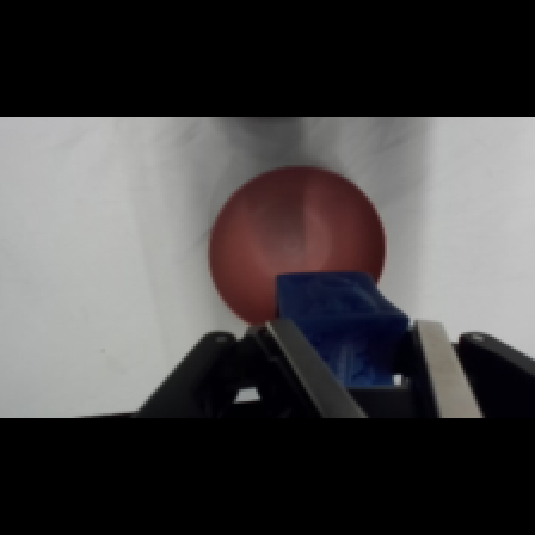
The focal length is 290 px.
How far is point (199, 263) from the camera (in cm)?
34.6
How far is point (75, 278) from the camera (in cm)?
35.0
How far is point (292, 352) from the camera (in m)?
0.092
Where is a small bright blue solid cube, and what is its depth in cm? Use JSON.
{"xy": [357, 330], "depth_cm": 12.0}
